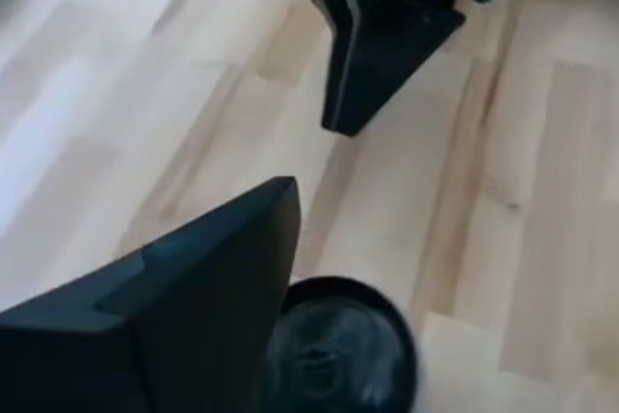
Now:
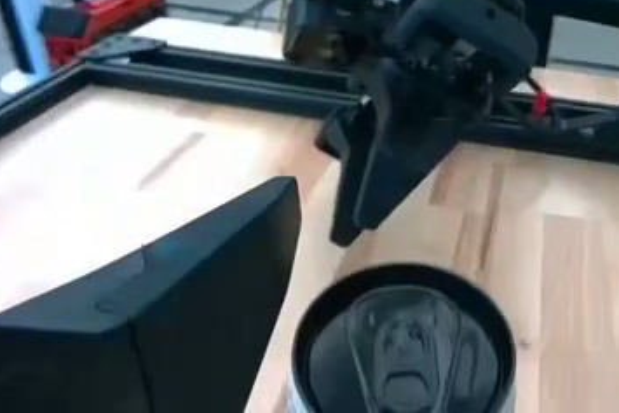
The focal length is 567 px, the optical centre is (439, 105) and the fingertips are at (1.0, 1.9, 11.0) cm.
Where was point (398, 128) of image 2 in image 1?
[370, 35]
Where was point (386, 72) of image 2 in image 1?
out of view
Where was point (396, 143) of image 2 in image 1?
[371, 50]
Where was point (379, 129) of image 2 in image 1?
[353, 34]
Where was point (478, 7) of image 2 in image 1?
out of view
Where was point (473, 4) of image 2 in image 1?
out of view
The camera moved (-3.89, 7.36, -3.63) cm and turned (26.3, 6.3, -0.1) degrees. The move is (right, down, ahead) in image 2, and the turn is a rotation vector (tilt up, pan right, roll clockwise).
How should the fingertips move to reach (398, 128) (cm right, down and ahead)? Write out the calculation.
In image 1: (370, 35)
Lens distortion: small
Without the rotation = (370, 35) rotated by (-26.3, -6.3, 0.1) degrees = (299, 305)
Parallax in y = 305 - 128 = 177 px
Pixels from centre = 305 - 105 = 200 px
Depth = (focal length * move down - pixels from centre * move ahead) / parallax = (567 * 7.36 - 200 * (-3.63)) / 177 = (4173.12 - (-726)) / 177 = 4899.12 / 177 = 27.7 cm
Right of the camera = (x - centre x) * depth / focal length = (398 - 439) * 27.7 / 567 = -2.0 cm
Down from the camera = (y - centre y) * depth / focal length = (128 - 105) * 27.7 / 567 = 1.1 cm
Offset = (right, down, depth) - fingertips = (-2.0, 1.1, 27.7) - (1.0, 1.9, 11.0) = (-3.0, -0.8, 16.7) cm
If I closed now, would that point be between the fingertips? no
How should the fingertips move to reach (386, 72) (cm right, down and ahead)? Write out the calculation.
In image 1: out of view, so can't triangulate
Depth by eye ≈ 27.6 cm
Right of the camera = (x - centre x) * depth / focal length = (386 - 439) * 27.6 / 567 = -2.6 cm
Down from the camera = (y - centre y) * depth / focal length = (72 - 105) * 27.6 / 567 = -1.6 cm
Offset = (right, down, depth) - fingertips = (-2.6, -1.6, 27.6) - (1.0, 1.9, 11.0) = (-3.6, -3.5, 16.6) cm
If I closed now, would that point be between the fingertips? no
